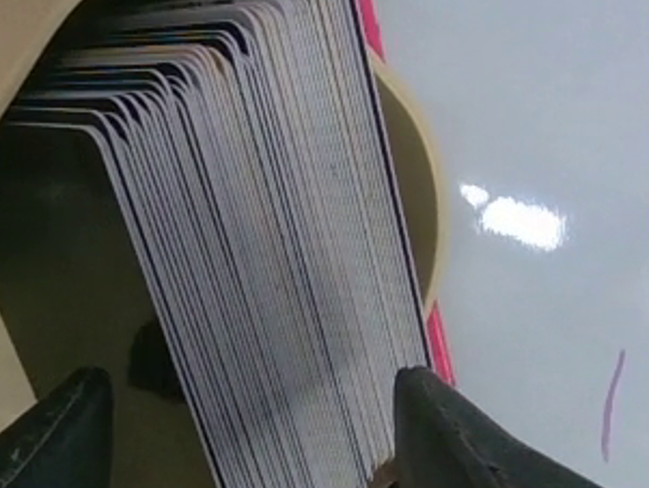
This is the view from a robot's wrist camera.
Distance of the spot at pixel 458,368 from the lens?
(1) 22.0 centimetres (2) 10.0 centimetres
1
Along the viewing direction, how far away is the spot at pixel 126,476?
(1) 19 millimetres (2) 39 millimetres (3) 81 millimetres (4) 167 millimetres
4
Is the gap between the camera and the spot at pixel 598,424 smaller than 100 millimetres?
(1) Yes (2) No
2
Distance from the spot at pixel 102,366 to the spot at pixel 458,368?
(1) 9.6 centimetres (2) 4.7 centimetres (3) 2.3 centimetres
1
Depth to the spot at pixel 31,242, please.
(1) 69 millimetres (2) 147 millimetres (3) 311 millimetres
2
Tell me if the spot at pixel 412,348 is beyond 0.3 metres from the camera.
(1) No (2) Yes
1
